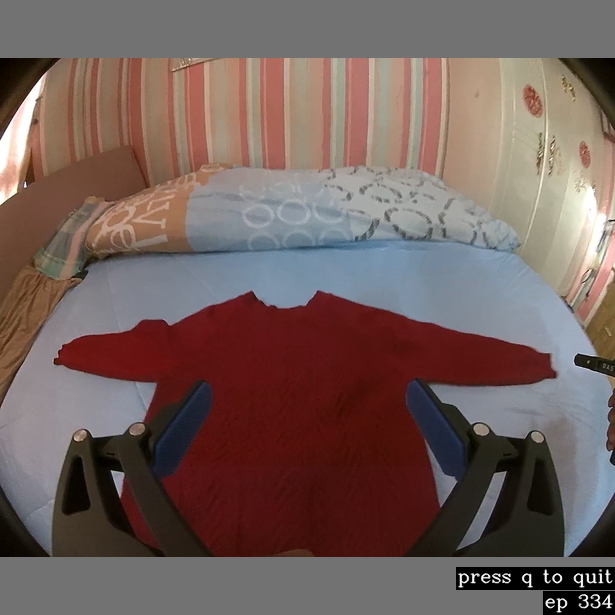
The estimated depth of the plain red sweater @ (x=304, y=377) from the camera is 0.343 m.
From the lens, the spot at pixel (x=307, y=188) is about 0.721 m away.
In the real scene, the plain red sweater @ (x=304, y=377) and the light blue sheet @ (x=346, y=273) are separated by 0.314 m, point to point.
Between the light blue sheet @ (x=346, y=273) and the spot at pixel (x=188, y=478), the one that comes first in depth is the spot at pixel (x=188, y=478).
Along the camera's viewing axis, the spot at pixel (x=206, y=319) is 0.441 m out.
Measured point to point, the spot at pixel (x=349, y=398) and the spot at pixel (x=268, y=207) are 0.557 m apart.
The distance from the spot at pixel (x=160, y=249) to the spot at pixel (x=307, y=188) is 0.535 m.
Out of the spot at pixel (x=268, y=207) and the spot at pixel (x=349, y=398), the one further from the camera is the spot at pixel (x=268, y=207).
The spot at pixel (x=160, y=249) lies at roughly 0.659 m from the camera.
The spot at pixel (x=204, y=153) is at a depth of 1.236 m.
